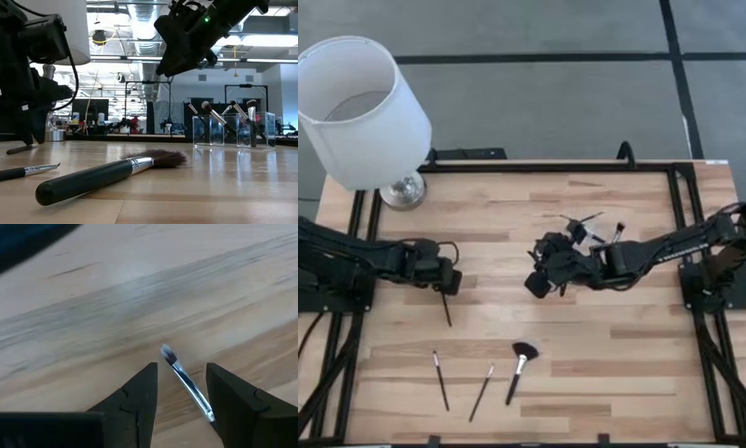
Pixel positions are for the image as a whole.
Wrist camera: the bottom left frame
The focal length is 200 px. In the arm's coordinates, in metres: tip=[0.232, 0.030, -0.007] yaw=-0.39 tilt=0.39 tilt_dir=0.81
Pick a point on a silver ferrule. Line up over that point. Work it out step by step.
Silver ferrule: at (186, 382)
Where the gripper would land: (179, 370)
Gap right in the picture ~ 0.005 m
Gap up in the picture ~ -0.008 m
Picture right, in the arm's axes = (cos(yaw), sin(yaw)) = (cos(-0.39), sin(-0.39)) = (0.925, -0.380)
Picture up, in the arm's axes = (-sin(yaw), cos(yaw)) = (0.380, 0.925)
Move = gap right * picture right + gap up * picture up = 0.005 * (0.925, -0.380) + (-0.008) * (0.380, 0.925) = (0.002, -0.009) m
Goal = tip + move = (0.232, 0.030) + (0.002, -0.009) = (0.234, 0.021) m
Length of the move = sqrt(0.002**2 + (-0.009)**2) = 0.009 m
Lined up before moving (within 0.02 m)? 0.009 < 0.02, so yes
